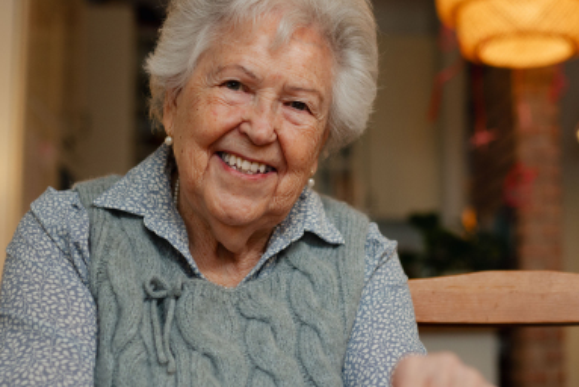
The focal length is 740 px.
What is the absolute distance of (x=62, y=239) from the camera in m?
1.04

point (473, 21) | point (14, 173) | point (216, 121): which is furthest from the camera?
point (14, 173)

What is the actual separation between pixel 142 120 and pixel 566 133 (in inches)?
119

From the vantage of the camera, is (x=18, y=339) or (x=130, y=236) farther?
(x=130, y=236)

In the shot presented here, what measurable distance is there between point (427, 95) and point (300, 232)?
397 cm

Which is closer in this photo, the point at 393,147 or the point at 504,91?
the point at 504,91

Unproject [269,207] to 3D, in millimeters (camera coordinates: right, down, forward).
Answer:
(-30, 22, 1131)

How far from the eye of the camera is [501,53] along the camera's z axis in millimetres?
2412

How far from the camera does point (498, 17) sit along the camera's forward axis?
2.20 metres

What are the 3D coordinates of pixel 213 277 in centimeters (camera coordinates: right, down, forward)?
(-12, 13, 116)

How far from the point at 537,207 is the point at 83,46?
254 cm

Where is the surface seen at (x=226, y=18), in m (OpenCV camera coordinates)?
(-0.10, -0.27, 1.13)

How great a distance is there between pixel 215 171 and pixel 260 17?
0.24m

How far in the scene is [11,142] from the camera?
9.19ft

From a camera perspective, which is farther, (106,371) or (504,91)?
(504,91)

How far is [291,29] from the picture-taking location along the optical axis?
3.64 ft

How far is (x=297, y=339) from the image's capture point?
106 centimetres

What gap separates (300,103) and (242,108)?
0.31 feet

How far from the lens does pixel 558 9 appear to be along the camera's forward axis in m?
2.17

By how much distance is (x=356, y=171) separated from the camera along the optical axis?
16.4 ft

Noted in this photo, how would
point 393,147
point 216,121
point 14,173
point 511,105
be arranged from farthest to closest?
point 393,147, point 511,105, point 14,173, point 216,121

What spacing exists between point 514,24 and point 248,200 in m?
1.40

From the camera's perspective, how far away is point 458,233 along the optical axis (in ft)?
11.0
